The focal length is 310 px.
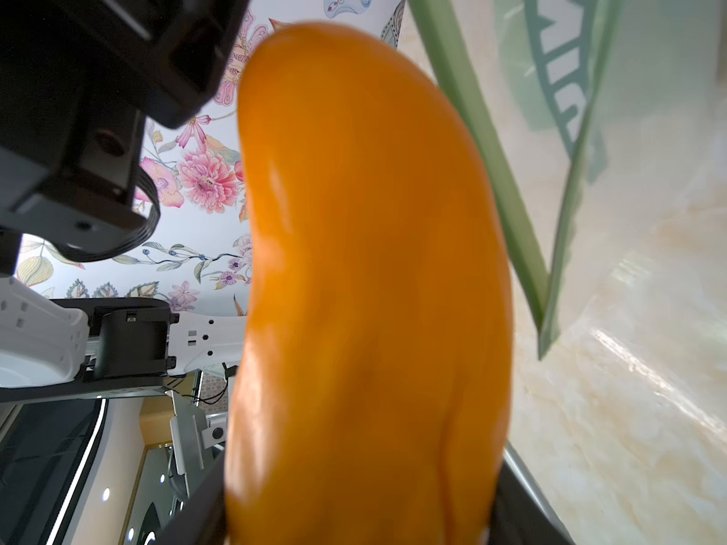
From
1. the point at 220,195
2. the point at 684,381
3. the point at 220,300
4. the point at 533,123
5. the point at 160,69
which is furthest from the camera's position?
the point at 220,300

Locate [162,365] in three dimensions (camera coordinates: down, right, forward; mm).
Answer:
(92, -216, 335)

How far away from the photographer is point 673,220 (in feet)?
0.609

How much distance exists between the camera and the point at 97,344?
0.313m

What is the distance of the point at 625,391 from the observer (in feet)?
0.707

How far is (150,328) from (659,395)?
1.462ft

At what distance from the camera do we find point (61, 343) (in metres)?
0.249

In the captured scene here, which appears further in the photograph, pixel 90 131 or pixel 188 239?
pixel 188 239

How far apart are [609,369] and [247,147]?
0.910 ft

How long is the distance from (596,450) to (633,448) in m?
0.029

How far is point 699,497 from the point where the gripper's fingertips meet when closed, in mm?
227

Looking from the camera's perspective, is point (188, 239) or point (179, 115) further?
point (188, 239)

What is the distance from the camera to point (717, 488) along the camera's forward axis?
17.4 cm

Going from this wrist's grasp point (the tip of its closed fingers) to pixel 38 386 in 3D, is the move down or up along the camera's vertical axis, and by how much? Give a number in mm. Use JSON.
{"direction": "down", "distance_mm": 33}

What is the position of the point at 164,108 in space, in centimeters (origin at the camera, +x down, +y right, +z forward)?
(-3.5, -4.5, 6.9)

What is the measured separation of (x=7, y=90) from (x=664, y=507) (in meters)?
0.340

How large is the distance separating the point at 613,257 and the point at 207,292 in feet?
2.517

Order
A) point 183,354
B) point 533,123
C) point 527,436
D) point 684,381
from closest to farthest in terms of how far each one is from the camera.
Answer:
point 684,381, point 533,123, point 527,436, point 183,354

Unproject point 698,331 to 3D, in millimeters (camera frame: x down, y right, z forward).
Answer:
(33, 198, 178)

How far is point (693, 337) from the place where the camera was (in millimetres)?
180

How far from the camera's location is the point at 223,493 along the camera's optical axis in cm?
6.1

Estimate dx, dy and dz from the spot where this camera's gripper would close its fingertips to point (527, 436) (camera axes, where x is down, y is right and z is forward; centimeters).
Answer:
(10.0, 15.7, 20.1)

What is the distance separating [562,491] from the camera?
266 mm

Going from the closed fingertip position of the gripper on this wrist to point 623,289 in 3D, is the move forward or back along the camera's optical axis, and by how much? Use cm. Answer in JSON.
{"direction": "forward", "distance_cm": 11.7}

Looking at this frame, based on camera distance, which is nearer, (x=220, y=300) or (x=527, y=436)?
(x=527, y=436)

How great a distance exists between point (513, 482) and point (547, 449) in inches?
10.95

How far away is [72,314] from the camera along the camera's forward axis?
0.901ft
